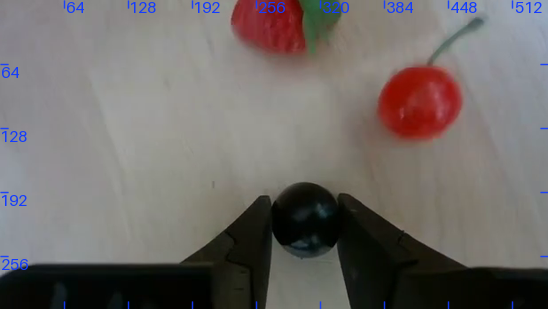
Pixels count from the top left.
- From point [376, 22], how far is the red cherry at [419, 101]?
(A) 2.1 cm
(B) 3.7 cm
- B
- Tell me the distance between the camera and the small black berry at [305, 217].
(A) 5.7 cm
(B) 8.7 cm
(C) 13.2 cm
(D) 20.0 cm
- B
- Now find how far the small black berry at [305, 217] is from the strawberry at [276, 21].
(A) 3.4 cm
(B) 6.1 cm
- B
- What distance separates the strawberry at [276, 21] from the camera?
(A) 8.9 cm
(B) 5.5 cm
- A
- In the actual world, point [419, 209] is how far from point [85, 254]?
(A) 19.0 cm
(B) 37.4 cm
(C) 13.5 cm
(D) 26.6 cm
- C
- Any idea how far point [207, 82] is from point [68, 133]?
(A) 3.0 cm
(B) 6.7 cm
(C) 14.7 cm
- B
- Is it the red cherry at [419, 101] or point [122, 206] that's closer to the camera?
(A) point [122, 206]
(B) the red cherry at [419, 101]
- B
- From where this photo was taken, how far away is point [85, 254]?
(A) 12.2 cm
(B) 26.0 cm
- A
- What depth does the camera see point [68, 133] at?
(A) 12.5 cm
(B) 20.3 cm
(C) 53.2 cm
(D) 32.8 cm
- A
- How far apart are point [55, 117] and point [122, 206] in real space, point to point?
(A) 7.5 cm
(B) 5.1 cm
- B
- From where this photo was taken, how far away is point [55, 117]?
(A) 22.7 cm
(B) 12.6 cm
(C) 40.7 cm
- B
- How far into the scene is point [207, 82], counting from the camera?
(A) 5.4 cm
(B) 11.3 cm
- B
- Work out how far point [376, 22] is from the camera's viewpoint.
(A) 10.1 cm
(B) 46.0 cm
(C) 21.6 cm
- A
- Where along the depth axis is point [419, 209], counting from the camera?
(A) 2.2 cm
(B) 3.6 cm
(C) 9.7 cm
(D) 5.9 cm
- C
